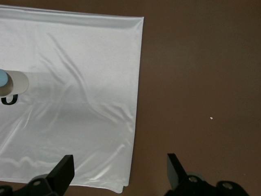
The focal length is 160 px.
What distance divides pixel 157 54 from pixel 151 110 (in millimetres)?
212

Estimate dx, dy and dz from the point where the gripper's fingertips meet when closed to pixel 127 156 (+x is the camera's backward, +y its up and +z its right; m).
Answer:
(-0.486, -0.181, -0.007)

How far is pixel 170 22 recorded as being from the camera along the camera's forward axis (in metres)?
0.562

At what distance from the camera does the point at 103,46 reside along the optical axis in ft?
1.897

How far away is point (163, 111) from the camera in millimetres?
618

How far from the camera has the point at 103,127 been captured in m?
0.631

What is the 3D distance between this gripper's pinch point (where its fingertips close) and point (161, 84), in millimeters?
469

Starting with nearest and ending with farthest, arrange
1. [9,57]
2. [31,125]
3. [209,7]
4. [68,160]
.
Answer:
[68,160] → [209,7] → [9,57] → [31,125]

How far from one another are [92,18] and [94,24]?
0.065 ft

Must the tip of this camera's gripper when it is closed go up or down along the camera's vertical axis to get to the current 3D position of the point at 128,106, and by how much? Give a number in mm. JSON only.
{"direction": "up", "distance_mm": 30}

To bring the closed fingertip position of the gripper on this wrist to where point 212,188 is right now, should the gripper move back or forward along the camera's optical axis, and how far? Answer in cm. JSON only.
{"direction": "back", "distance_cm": 6.3}

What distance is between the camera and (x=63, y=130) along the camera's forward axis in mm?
637

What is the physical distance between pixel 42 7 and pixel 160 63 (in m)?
0.469

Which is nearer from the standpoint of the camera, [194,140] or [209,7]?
[209,7]

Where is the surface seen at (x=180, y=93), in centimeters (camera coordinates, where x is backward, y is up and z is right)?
(-60.5, 2.0, 18.7)

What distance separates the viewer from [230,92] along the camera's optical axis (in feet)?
1.973

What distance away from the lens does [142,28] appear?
565 mm

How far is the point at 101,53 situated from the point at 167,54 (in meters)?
0.247

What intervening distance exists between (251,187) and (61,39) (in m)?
0.978

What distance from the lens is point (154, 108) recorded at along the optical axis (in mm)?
616

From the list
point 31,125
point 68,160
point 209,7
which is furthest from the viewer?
point 31,125

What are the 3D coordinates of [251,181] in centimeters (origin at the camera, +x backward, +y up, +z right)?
(-66.5, -35.0, 50.8)

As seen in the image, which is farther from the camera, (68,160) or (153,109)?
(153,109)

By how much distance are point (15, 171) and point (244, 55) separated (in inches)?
40.61

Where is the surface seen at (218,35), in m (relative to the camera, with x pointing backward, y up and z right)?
(-0.567, 0.229, 0.317)

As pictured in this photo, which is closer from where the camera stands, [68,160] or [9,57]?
[68,160]

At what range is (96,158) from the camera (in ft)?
2.147
